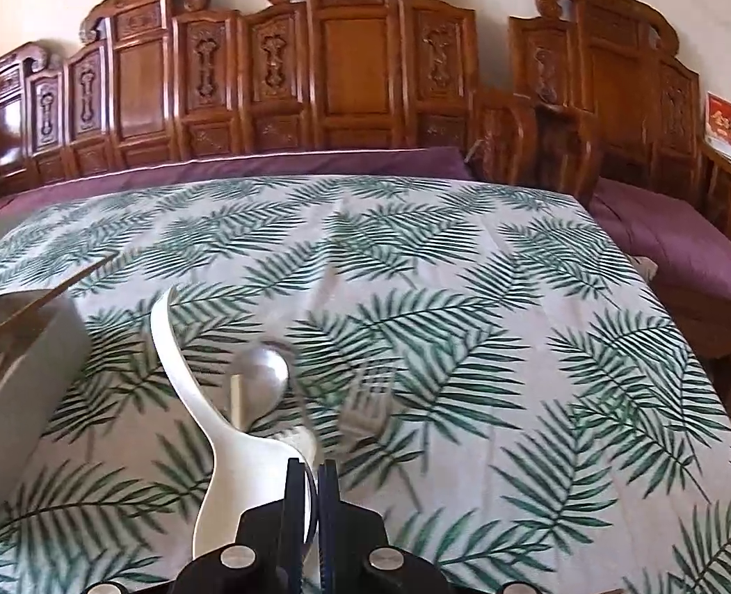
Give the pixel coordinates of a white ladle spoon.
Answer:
(202, 400)

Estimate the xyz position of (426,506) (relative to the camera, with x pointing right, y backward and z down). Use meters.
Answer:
(0.034, -0.204, 0.108)

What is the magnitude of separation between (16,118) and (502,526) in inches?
78.76

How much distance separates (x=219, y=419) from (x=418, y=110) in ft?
3.935

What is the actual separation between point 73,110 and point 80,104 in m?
0.039

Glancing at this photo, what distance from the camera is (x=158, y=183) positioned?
1.040 m

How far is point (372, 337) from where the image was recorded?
317 millimetres

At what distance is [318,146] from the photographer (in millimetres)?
1229

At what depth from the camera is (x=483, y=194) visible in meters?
0.593

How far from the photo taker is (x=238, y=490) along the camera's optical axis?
13.5cm

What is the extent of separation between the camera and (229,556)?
6.8cm

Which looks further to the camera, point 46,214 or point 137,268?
point 46,214

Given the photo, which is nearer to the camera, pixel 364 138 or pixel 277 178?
pixel 277 178

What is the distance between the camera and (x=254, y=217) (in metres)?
0.517

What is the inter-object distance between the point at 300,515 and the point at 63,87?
1.766 m

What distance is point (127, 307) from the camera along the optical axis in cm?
35.7

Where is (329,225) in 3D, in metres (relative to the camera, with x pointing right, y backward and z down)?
(-0.040, -0.490, -0.083)
